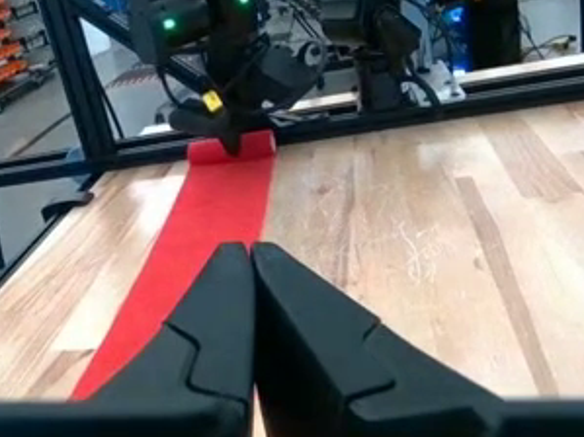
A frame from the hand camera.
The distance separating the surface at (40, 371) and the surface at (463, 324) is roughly 27.5 cm.
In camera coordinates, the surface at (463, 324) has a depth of 40.2 cm.
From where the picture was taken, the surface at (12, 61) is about 424.1 cm away.
